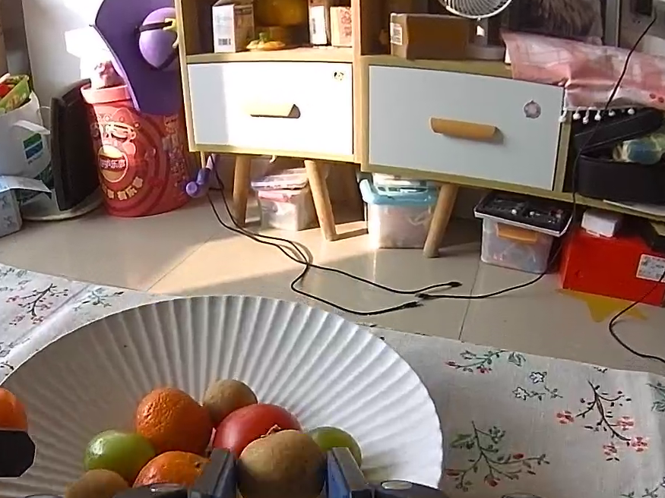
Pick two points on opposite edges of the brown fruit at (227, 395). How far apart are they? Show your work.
True span ≈ 2.1 cm
Endpoints: (206, 408), (246, 385)
Apparent span = √((246 - 206)² + (408 - 385)²) = 46 px
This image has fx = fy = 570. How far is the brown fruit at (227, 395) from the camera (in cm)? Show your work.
Depth = focal length × true span / apparent span = 570 × 2.1 / 46 = 26.0 cm
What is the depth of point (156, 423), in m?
0.24
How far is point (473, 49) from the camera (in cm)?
93.2
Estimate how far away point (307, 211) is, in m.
1.23
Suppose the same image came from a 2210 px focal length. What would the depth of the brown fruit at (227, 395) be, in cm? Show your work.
Depth = focal length × true span / apparent span = 2210 × 2.1 / 46 = 100.9 cm
